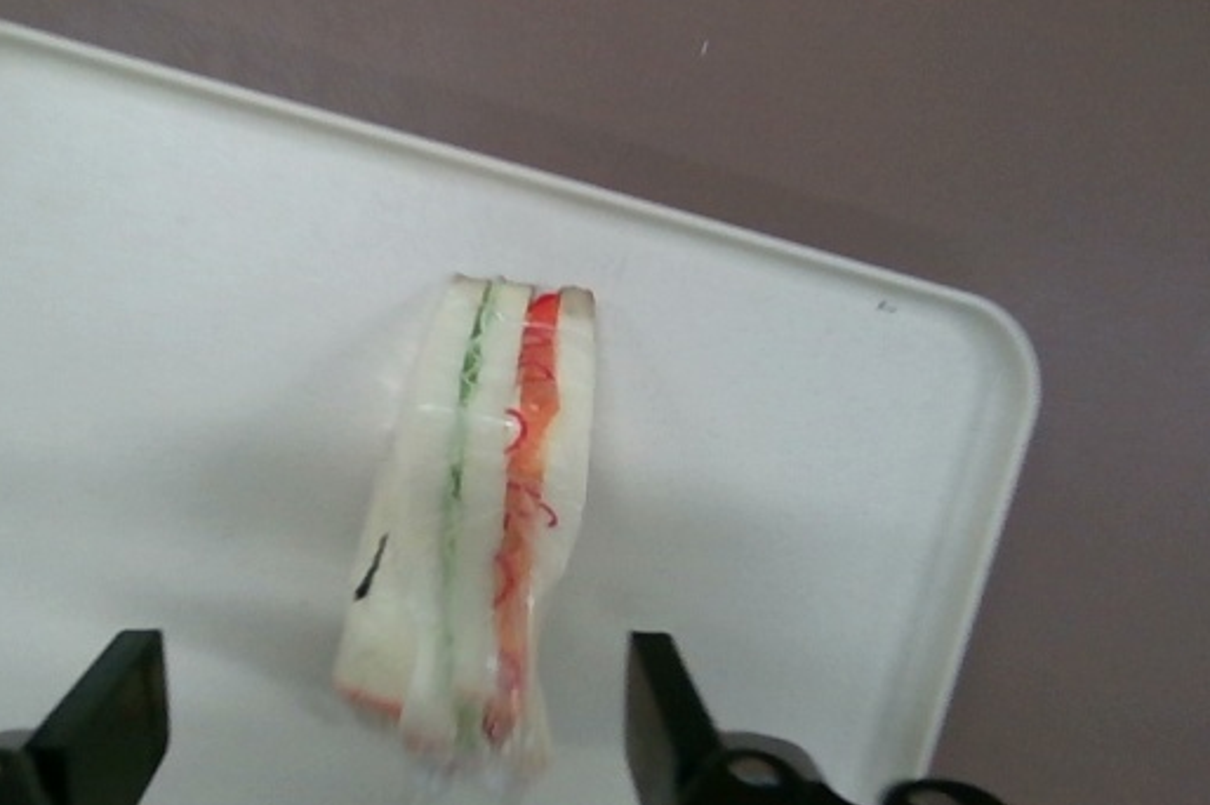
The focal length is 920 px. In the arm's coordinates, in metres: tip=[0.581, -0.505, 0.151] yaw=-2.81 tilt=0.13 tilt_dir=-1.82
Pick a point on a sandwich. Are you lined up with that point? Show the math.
Sandwich: pixel (476, 523)
Going straight down, the gripper lands at: (401, 523)
Offset right in the picture ≈ 0.022 m
Offset up in the picture ≈ 0.001 m
Picture right, in the arm's axes = (cos(yaw), sin(yaw)) = (cos(-2.81), sin(-2.81)) = (-0.946, -0.326)
Picture up, in the arm's axes = (-sin(yaw), cos(yaw)) = (0.326, -0.946)
Move = offset right × picture right + offset up × picture up = 0.022 × (-0.946, -0.326) + 0.001 × (0.326, -0.946) = (-0.020, -0.008) m
New position = tip + move = (0.581, -0.505) + (-0.020, -0.008) = (0.561, -0.513) m
Distance to move = √((-0.020)² + (-0.008)²) = 0.022 m
Lined up (within 0.02 m)? 0.022 ≥ 0.02, so no
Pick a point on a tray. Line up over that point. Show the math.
Tray: pixel (67, 398)
Going straight down, the gripper lands at: (401, 523)
Offset right in the picture ≈ -0.105 m
Offset up in the picture ≈ 0.036 m
Picture right, in the arm's axes = (cos(yaw), sin(yaw)) = (cos(-2.81), sin(-2.81)) = (-0.946, -0.326)
Picture up, in the arm's axes = (-sin(yaw), cos(yaw)) = (0.326, -0.946)
Move = offset right × picture right + offset up × picture up = -0.105 × (-0.946, -0.326) + 0.036 × (0.326, -0.946) = (0.111, 0.000) m
New position = tip + move = (0.581, -0.505) + (0.111, 0.000) = (0.692, -0.505) m
Distance to move = √(0.111² + 0.000²) = 0.111 m
Lined up to begin with (within 0.02 m)? 0.111 ≥ 0.02, so no
